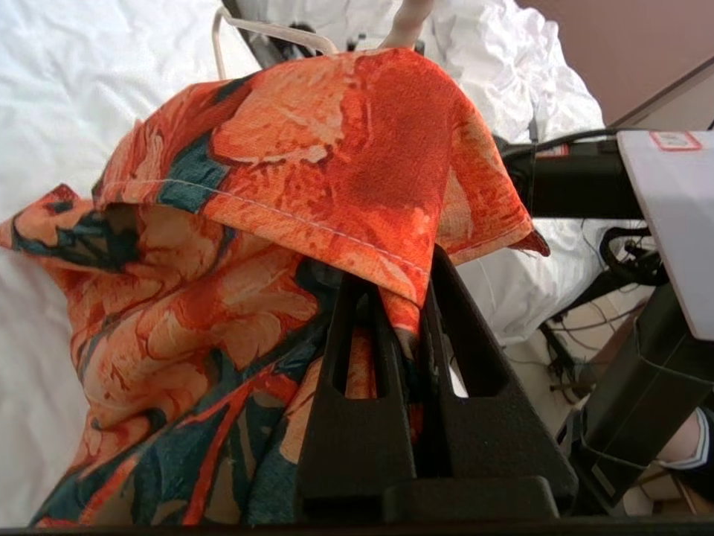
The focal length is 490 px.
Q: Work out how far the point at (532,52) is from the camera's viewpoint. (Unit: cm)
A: 139.2 centimeters
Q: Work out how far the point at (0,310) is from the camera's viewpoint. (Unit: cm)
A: 39.2 centimeters
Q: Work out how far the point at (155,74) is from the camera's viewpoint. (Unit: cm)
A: 63.7 centimeters
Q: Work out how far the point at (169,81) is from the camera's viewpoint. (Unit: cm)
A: 64.4 centimeters
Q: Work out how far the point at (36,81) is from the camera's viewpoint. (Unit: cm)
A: 50.3 centimeters
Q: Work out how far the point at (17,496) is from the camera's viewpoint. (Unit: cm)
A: 34.9 centimeters
